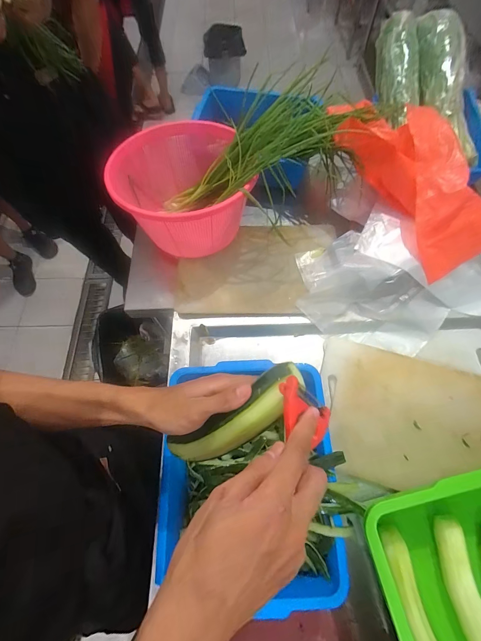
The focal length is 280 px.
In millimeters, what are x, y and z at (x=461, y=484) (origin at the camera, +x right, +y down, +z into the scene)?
(272, 201, 349)

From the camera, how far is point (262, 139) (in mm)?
524

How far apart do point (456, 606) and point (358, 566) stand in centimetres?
11.8

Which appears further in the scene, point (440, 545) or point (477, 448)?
point (477, 448)

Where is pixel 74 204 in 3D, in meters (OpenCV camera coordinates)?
(-0.627, -0.436, 1.070)

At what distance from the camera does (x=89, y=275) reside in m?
1.640

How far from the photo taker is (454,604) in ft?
1.213

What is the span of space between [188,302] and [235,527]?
0.448 meters

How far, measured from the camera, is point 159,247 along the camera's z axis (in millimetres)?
589

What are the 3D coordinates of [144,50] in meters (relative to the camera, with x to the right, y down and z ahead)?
(-0.684, -1.921, 2.016)

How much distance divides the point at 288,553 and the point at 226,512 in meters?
0.046

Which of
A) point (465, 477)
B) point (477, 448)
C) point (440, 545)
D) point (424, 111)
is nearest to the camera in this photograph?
point (465, 477)

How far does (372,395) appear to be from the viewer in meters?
0.508

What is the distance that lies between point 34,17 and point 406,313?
0.814 metres

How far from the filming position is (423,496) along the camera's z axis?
34.6cm

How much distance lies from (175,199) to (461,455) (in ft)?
2.427

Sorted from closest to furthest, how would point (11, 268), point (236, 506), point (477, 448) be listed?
point (236, 506), point (477, 448), point (11, 268)

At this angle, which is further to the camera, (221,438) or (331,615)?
(331,615)

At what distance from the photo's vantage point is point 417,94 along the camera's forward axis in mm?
636

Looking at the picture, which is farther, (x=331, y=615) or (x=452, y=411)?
(x=452, y=411)

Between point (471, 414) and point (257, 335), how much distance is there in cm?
39.2

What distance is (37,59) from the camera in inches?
22.17

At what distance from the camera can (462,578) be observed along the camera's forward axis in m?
0.372
